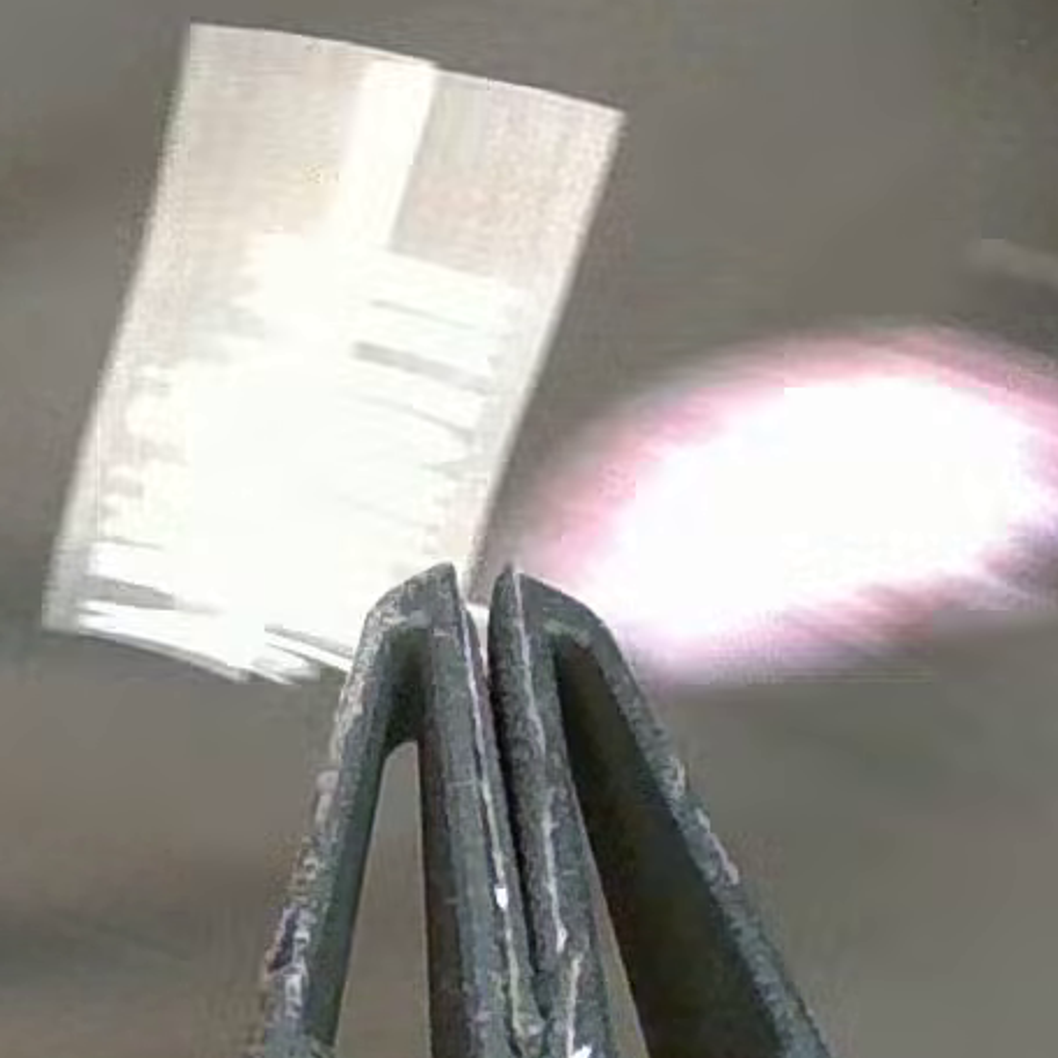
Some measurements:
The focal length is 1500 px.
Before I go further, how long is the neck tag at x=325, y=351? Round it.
9 cm

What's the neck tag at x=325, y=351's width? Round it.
6 cm

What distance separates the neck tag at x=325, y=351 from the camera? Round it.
21 cm

